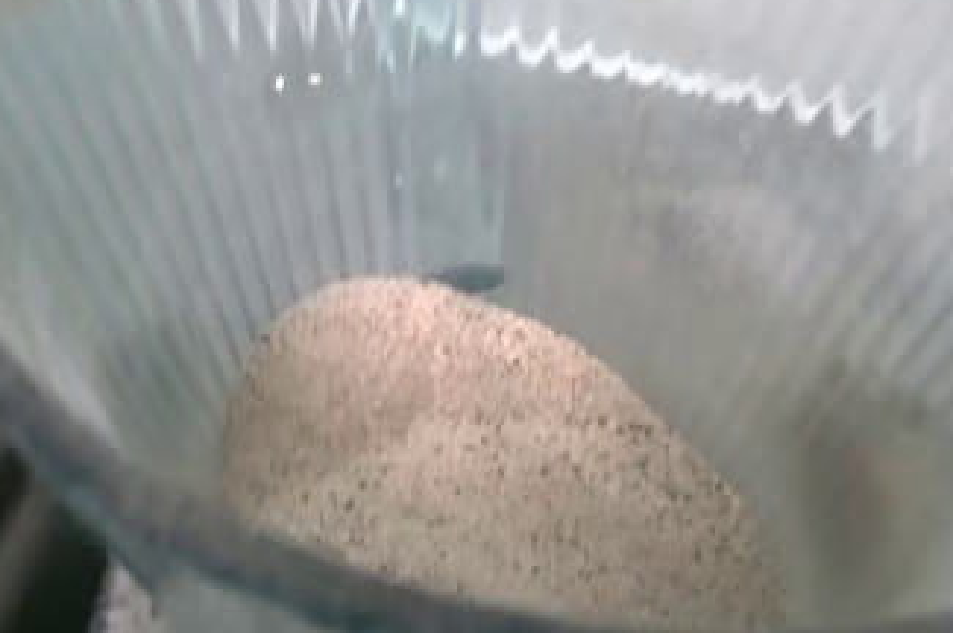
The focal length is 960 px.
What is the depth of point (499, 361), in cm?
16.0
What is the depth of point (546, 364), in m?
0.160
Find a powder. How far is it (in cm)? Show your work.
Pixel: (447, 446)
Endpoints: (238, 381), (754, 528)
Size in the image = sqrt((754 - 238)^2 + (528 - 381)^2) = 537 px
Real size: about 8.2 cm
Depth = focal length * real size / size in the image = 960 * 8.2 / 537 = 14.7 cm
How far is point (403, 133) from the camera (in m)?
0.140
